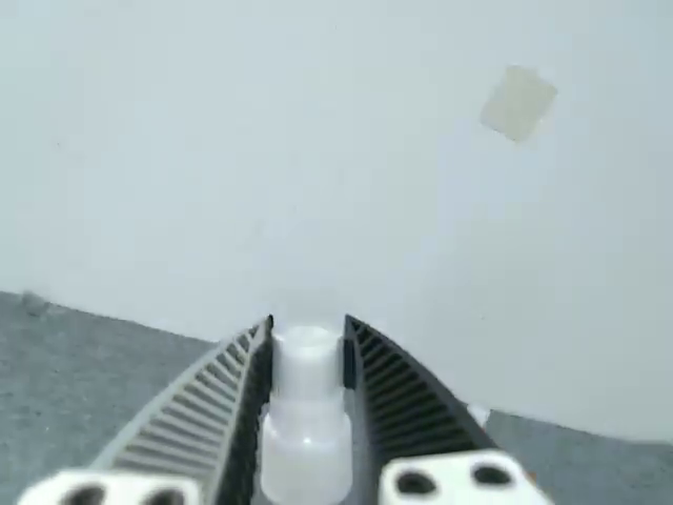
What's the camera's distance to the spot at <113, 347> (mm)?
The camera is 465 millimeters from the spot at <113, 347>.
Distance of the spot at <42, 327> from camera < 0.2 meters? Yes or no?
no
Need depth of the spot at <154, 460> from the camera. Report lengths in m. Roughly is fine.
Roughly 0.08 meters.
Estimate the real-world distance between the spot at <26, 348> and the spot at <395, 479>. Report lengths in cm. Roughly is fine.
The distance is about 46 centimeters.
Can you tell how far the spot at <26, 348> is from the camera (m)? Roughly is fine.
Estimated at 0.43 meters.
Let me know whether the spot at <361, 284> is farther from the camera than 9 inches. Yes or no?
yes
